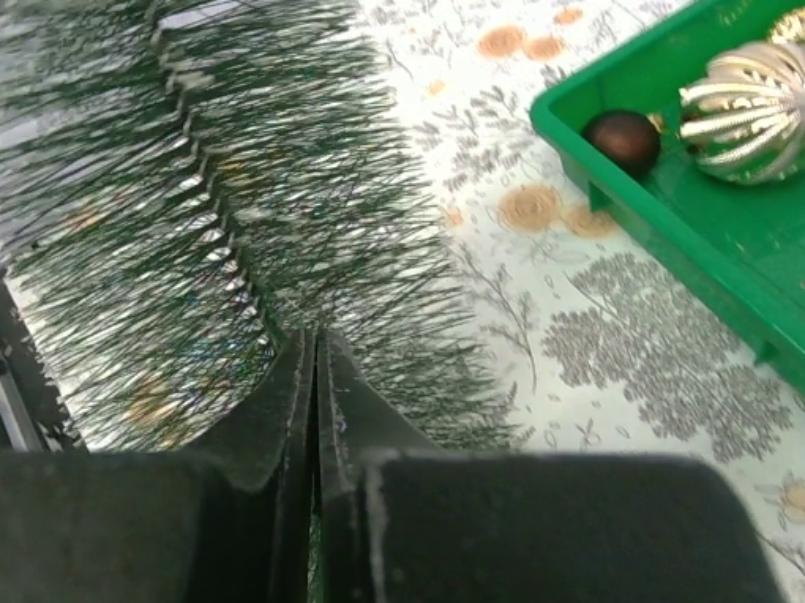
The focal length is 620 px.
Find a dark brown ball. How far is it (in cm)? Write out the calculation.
Pixel: (621, 134)
Edge pixels: (600, 115), (656, 162)
Span in pixels = sqrt((656 - 600)^2 + (162 - 115)^2) = 73 px
True span: about 4.2 cm
Distance from the camera = focal length * true span / span in pixels = 620 * 4.2 / 73 = 35.7 cm
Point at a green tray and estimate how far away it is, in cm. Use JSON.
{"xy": [741, 245], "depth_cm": 33.9}
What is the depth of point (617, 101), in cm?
38.7
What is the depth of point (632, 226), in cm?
36.0
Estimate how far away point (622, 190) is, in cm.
32.3
